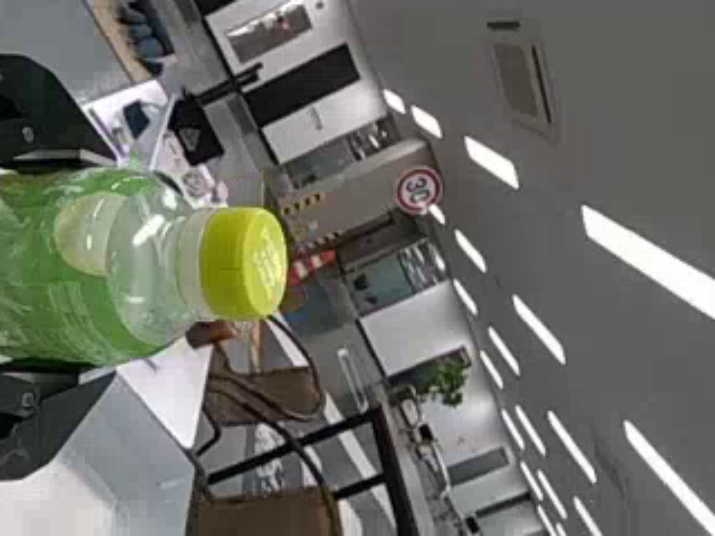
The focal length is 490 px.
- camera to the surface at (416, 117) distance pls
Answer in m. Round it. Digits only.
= 8.2
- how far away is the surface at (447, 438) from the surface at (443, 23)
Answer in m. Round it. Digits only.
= 10.4
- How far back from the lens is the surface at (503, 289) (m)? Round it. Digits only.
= 7.7
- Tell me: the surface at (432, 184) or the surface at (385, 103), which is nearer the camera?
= surface at (432, 184)
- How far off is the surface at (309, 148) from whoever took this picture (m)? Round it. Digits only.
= 10.9
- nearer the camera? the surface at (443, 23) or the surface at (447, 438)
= surface at (443, 23)
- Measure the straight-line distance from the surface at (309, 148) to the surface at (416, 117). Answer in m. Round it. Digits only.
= 3.4
